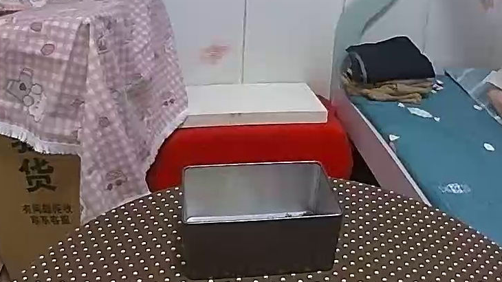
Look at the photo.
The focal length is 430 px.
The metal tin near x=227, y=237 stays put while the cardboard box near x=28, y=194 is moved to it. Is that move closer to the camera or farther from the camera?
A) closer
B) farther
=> A
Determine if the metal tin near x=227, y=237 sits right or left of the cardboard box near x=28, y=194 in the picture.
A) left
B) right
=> B
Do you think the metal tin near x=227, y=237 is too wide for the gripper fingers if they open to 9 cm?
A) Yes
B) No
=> A
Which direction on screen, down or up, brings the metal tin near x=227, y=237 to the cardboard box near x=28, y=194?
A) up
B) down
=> A
